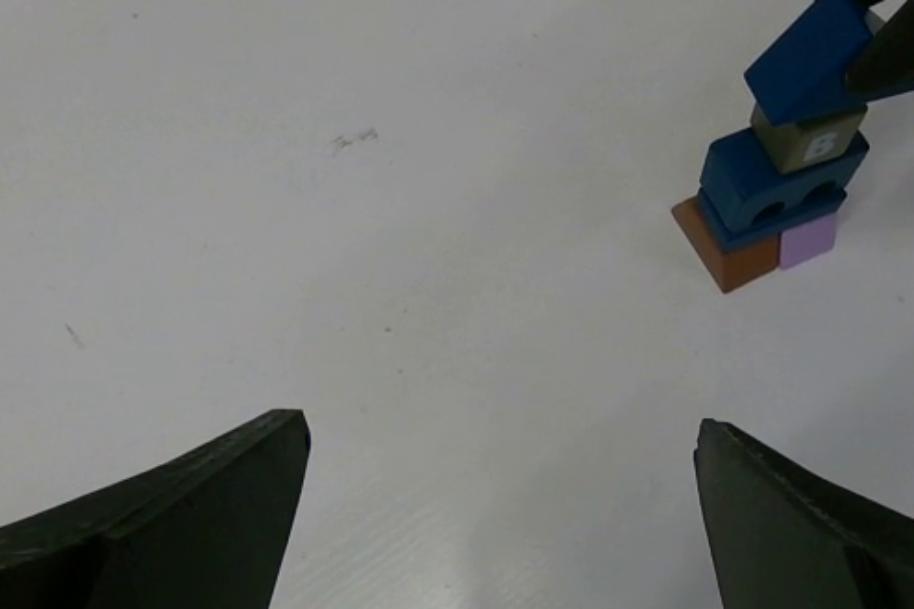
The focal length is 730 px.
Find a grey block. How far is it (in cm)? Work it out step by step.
Location: (803, 143)
Edge pixels: (759, 139), (852, 139)
Apparent size = 852 − 759 = 93 px
Actual size ≈ 3.4 cm
Depth = focal length × actual size / apparent size = 730 × 3.4 / 93 = 26.7 cm
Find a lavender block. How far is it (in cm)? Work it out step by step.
Location: (803, 243)
Edge pixels: (782, 251), (835, 230)
Apparent size = √((835 − 782)² + (251 − 230)²) = 57 px
Actual size ≈ 2.8 cm
Depth = focal length × actual size / apparent size = 730 × 2.8 / 57 = 35.9 cm
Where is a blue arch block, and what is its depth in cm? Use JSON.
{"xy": [753, 198], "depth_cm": 29.3}
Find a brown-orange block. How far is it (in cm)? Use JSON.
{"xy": [733, 267], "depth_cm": 33.7}
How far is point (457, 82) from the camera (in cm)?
40.3
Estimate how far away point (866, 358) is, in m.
0.334
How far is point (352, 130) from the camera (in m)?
0.396
